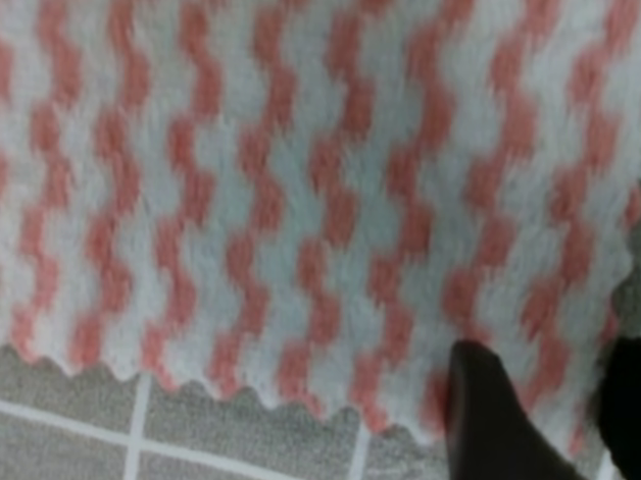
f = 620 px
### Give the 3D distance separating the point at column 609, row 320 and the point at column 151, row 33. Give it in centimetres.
approx. 11.5 centimetres

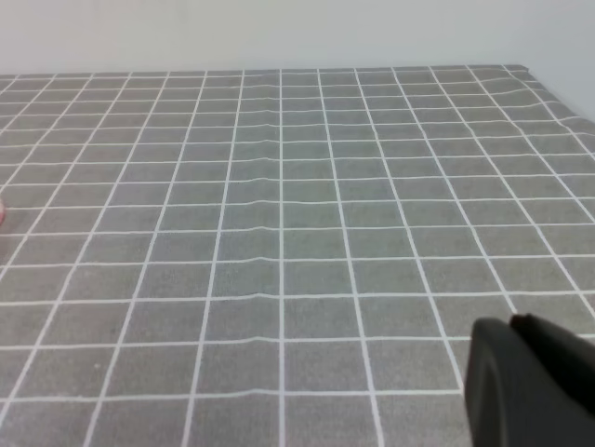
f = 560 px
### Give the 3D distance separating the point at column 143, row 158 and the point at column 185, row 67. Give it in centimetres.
approx. 26.0 centimetres

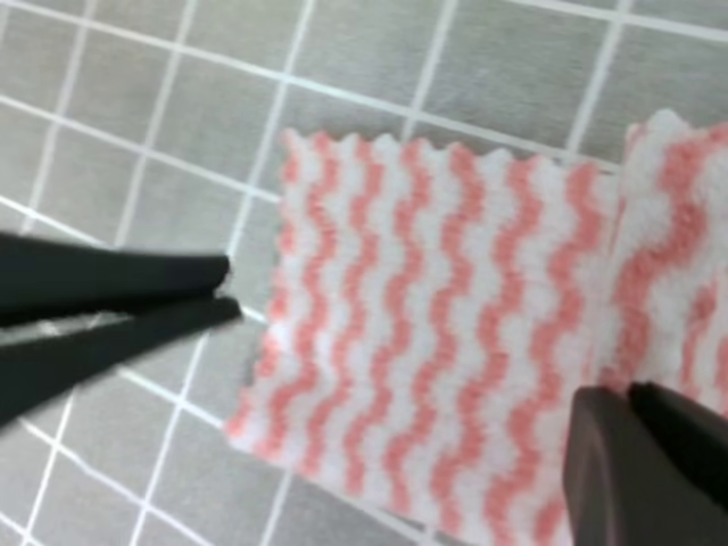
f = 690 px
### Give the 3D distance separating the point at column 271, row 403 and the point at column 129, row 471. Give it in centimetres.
approx. 6.4 centimetres

